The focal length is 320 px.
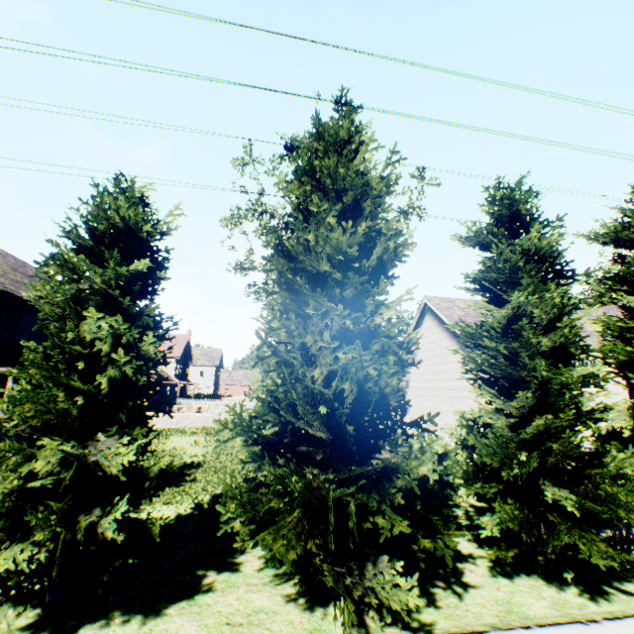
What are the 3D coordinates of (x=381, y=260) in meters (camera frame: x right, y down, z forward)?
(1.57, -1.38, 7.69)

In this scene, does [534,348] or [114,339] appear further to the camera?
[534,348]

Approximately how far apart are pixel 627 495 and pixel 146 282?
11763 millimetres

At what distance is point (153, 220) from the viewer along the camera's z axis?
7.43m

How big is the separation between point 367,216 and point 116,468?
758 centimetres

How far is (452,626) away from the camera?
19.1ft

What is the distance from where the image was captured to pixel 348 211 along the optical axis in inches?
308

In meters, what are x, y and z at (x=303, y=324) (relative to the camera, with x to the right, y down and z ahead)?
(-0.31, 0.17, 7.36)

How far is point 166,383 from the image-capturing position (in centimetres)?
4481

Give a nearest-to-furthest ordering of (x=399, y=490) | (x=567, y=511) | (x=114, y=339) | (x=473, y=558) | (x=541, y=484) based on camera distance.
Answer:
(x=114, y=339)
(x=399, y=490)
(x=567, y=511)
(x=541, y=484)
(x=473, y=558)

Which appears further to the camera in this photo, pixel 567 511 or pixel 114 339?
pixel 567 511

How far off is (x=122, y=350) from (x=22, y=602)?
4124 mm

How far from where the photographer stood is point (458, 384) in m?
21.1

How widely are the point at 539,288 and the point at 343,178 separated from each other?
5943mm

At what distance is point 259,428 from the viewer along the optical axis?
760cm

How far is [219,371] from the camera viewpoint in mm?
74312

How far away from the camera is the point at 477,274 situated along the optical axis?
9312mm

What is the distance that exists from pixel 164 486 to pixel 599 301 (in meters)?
41.4

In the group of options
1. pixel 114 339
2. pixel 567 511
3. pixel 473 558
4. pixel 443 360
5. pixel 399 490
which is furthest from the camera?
pixel 443 360

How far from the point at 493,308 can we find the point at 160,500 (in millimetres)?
12153

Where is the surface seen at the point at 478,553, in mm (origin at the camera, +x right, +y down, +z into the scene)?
(4447, 6487, 8703)

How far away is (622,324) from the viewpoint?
10.0 m

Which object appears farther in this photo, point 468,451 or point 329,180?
point 468,451
